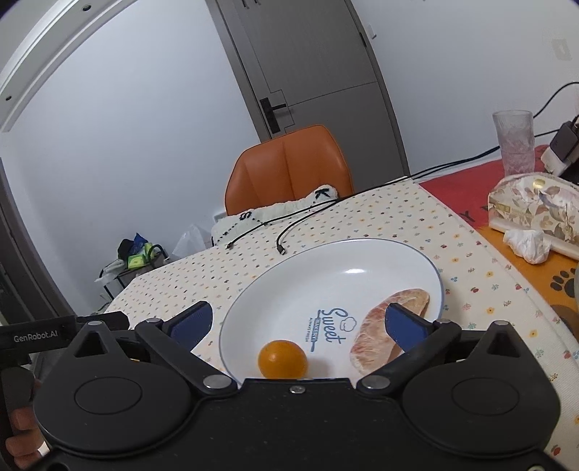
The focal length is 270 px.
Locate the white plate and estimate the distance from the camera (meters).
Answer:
(308, 283), 0.313 meters

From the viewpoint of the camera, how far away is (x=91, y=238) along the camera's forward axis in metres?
1.866

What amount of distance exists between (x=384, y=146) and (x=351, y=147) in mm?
228

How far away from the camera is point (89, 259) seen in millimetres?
1951

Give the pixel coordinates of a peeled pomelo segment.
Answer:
[381, 331]

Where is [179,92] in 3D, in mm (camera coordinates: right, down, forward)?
(-782, -979, 1479)

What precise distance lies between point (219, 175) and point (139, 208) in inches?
27.58

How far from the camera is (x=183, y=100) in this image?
1.507 m

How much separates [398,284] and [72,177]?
8.162 feet

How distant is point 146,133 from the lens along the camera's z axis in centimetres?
157.3

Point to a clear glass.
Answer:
(514, 141)

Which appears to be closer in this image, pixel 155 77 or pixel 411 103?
pixel 411 103

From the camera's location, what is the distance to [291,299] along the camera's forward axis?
0.303 meters

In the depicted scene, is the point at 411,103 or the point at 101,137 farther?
the point at 101,137

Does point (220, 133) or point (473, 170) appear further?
point (220, 133)

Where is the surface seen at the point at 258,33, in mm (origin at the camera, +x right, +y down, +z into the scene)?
(-248, -1304, 1335)

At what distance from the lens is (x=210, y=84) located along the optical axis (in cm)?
147.5

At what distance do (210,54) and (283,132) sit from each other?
741mm

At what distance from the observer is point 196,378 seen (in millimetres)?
57

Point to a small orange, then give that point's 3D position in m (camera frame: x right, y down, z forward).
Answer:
[282, 359], at (-0.011, 0.088, 0.187)

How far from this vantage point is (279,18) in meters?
1.294
